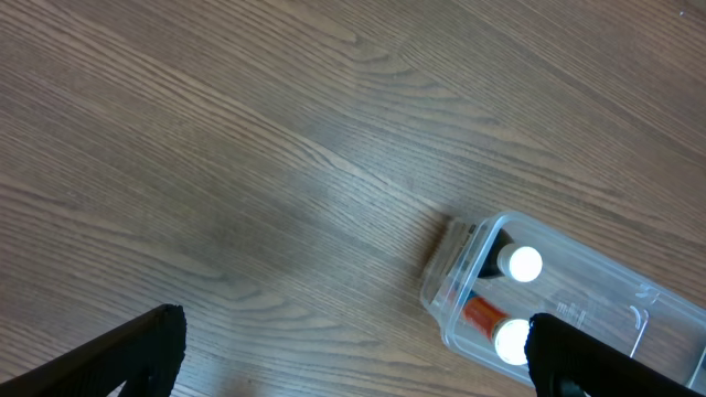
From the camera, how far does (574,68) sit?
1.377 ft

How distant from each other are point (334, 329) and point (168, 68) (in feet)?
1.018

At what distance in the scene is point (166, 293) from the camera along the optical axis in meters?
0.350

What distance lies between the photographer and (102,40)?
0.332 meters

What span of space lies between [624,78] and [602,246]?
20.7 centimetres

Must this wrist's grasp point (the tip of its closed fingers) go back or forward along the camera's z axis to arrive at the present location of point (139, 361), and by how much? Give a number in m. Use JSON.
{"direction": "back", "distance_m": 0.019}

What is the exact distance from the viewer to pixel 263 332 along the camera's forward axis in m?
0.368

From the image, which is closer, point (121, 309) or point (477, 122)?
point (121, 309)

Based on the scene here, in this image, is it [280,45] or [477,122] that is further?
[477,122]

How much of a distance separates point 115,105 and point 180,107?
0.058 m

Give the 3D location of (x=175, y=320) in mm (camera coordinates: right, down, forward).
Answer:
(-46, 31, 92)

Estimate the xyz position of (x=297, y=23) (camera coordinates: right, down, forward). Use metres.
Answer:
(-0.058, -0.179, 0.362)

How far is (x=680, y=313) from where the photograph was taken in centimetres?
46.1

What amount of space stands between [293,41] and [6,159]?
0.940 ft

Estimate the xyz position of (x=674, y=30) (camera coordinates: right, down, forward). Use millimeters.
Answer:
(397, -211, 442)

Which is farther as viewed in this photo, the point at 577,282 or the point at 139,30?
the point at 577,282

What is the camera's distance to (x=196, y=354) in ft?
1.173

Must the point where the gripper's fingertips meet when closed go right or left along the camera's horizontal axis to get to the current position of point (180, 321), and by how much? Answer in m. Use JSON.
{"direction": "left", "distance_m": 0.045}

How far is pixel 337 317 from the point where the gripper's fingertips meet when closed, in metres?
0.301

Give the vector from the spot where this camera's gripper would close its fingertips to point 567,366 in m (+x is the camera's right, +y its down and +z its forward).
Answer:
(0.048, 0.003, -0.017)

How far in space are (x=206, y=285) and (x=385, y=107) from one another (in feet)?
0.848

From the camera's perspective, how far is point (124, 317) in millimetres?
345

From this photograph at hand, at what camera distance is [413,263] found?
0.394 meters

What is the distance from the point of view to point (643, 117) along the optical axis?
0.439 m

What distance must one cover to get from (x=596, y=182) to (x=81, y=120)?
560mm
